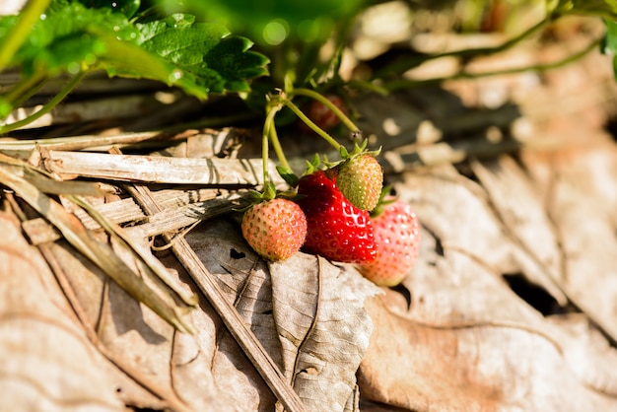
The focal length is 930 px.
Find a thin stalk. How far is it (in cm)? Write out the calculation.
Location: (497, 72)
Edges: (384, 88), (601, 40)
Apparent span = √((601 − 384)² + (88 − 40)²) = 222 px
True span ≈ 8.5 cm
Distance = focal length × true span / apparent span = 930 × 8.5 / 222 = 35.6 cm
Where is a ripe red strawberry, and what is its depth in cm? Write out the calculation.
Location: (334, 222)
Edges: (304, 176), (363, 262)
Apparent span = √((363 − 304)² + (262 − 176)²) = 104 px
True span ≈ 3.3 cm
Distance = focal length × true span / apparent span = 930 × 3.3 / 104 = 29.5 cm
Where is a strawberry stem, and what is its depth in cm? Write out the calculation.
Location: (266, 144)
Edges: (264, 189), (270, 107)
Apparent span = √((270 − 264)² + (189 − 107)²) = 82 px
True span ≈ 2.6 cm
Distance = focal length × true span / apparent span = 930 × 2.6 / 82 = 29.5 cm
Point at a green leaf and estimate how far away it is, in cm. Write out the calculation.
Location: (203, 52)
Edges: (136, 25), (265, 74)
Apparent span = √((265 − 136)² + (74 − 25)²) = 138 px
True span ≈ 4.1 cm
Distance = focal length × true span / apparent span = 930 × 4.1 / 138 = 27.6 cm
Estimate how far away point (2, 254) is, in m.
0.238
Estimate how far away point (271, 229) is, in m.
0.272
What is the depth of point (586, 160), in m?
0.412
